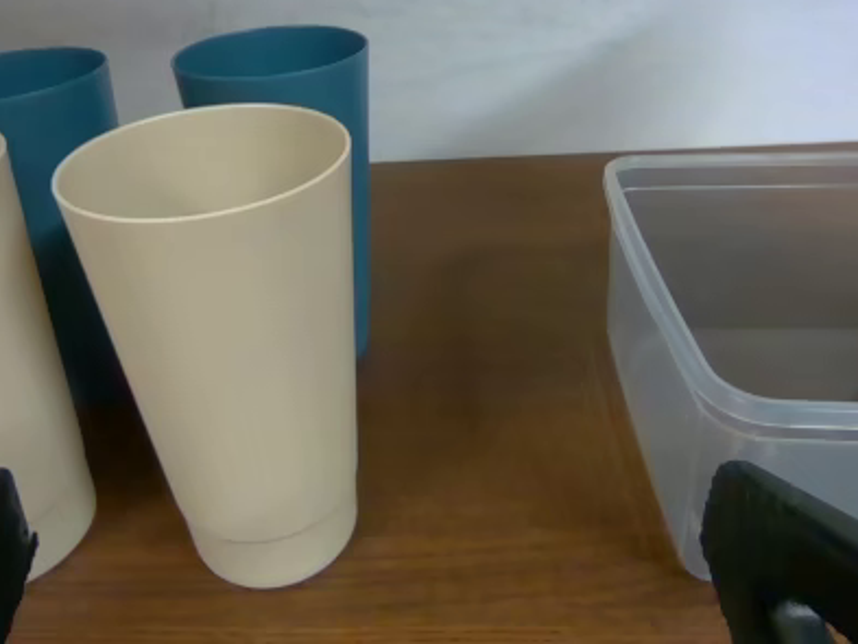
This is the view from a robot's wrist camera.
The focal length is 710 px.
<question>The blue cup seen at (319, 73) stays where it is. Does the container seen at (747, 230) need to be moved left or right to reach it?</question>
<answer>Left</answer>
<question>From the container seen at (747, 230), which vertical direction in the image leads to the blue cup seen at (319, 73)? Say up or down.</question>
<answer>Up</answer>
